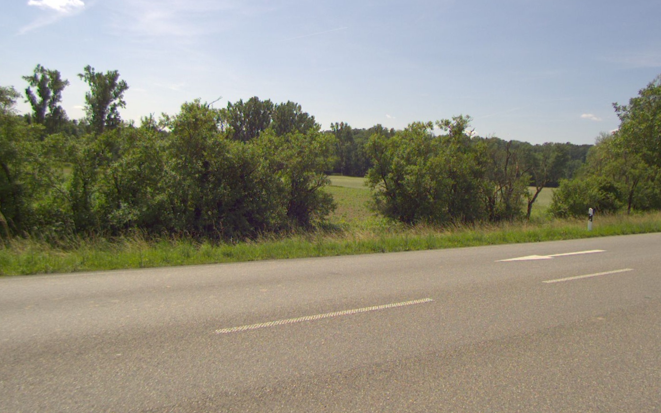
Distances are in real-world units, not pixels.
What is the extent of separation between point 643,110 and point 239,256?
51.5m

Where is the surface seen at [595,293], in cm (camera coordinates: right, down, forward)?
(388, 122, 708)

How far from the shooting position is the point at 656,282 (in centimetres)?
820

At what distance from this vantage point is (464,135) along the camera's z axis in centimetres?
2895

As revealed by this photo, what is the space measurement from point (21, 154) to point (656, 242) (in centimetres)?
2017

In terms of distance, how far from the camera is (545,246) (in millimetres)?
13009

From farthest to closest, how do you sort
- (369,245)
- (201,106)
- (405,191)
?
(405,191) > (201,106) > (369,245)

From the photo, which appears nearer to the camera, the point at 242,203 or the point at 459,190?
the point at 242,203

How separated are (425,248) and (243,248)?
15.0 feet

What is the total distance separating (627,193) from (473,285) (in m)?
39.8

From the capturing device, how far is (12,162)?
14169 millimetres

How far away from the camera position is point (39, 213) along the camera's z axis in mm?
15103

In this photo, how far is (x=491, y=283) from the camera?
757cm

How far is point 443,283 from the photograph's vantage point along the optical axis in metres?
7.42

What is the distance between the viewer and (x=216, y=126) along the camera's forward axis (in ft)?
58.8

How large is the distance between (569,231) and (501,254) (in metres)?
8.06

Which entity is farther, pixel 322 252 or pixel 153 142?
pixel 153 142

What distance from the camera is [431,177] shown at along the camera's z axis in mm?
21954

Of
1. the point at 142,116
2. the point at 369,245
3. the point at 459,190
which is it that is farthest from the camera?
the point at 459,190

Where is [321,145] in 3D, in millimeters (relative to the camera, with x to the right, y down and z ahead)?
(-360, -2460, 19317)

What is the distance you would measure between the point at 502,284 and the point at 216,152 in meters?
10.8

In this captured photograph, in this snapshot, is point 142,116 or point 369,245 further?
point 142,116

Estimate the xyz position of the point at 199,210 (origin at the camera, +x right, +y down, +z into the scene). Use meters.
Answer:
(-4.48, 0.15, 15.72)
